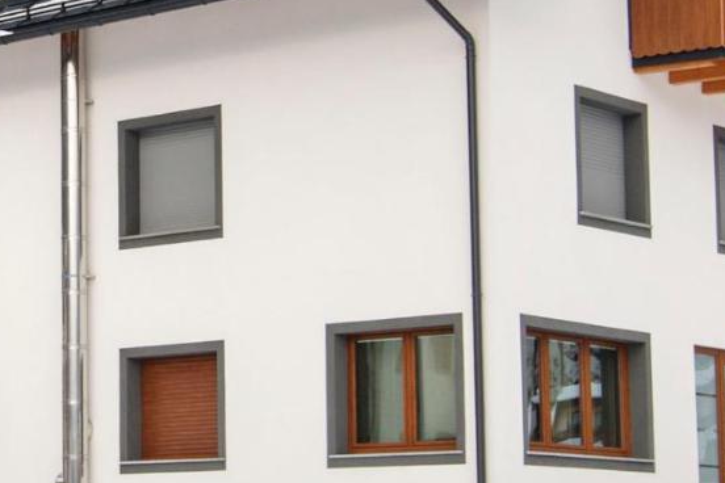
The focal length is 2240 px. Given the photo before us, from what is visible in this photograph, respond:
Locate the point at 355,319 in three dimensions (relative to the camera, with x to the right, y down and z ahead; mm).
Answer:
(-70, 768, 22032)

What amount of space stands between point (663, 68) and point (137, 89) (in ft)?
18.5

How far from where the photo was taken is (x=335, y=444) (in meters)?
22.1

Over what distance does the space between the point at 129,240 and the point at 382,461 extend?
4.11 metres

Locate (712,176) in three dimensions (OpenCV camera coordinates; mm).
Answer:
(3831, -711, 24422)

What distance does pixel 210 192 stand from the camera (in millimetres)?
23563

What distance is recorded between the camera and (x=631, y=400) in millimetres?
22985

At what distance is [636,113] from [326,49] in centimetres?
337

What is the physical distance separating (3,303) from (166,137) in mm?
2822

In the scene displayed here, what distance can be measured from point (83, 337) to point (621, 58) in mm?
6479

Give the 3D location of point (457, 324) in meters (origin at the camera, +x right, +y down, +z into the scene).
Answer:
(0.91, 0.79, 21.32)

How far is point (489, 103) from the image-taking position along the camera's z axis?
21.2 meters

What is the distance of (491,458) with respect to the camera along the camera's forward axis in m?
21.0

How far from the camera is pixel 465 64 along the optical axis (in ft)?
70.3

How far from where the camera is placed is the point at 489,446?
21020mm

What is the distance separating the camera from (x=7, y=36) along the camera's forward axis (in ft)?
79.0

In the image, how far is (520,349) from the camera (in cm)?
2117
